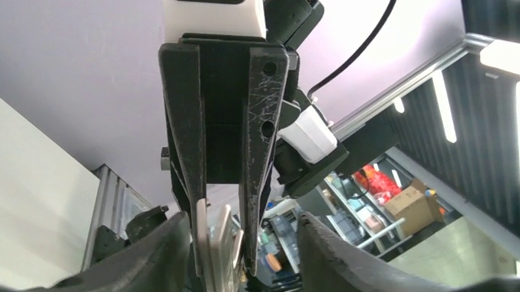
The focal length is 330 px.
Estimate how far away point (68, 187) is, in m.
0.610
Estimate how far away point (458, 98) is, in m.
3.193
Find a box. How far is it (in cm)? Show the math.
Location: (413, 206)
Endpoints: (402, 192), (426, 226)
Size in pixels = sqrt((426 - 402)^2 + (226 - 192)^2) = 42 px
Actual size ≈ 53.9 cm
Depth = focal length * actual size / size in pixels = 330 * 53.9 / 42 = 423.5 cm
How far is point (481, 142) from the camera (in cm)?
324.1
